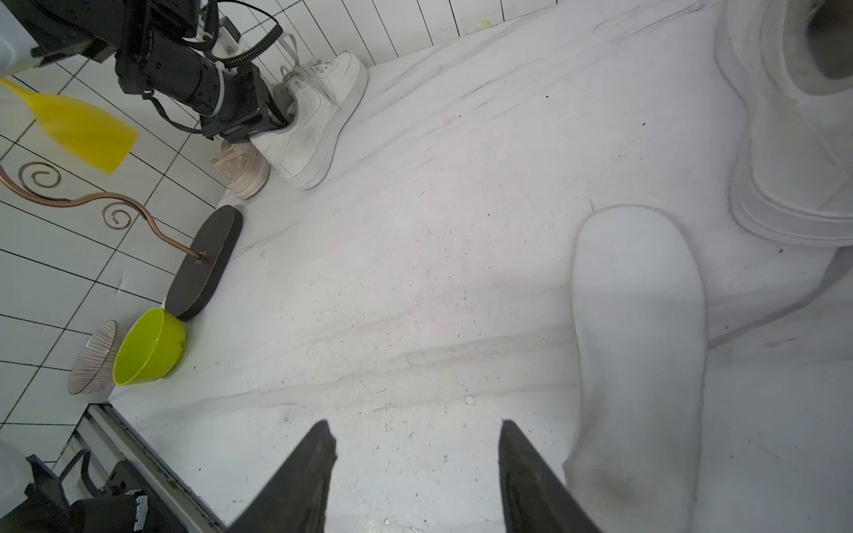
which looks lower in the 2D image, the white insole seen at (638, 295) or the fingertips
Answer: the fingertips
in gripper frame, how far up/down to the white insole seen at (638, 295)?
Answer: 0.04 metres down
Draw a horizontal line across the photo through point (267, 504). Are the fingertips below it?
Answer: no
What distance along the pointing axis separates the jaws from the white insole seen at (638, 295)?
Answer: 0.14 metres
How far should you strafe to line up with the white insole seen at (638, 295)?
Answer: 0.17 metres to the right
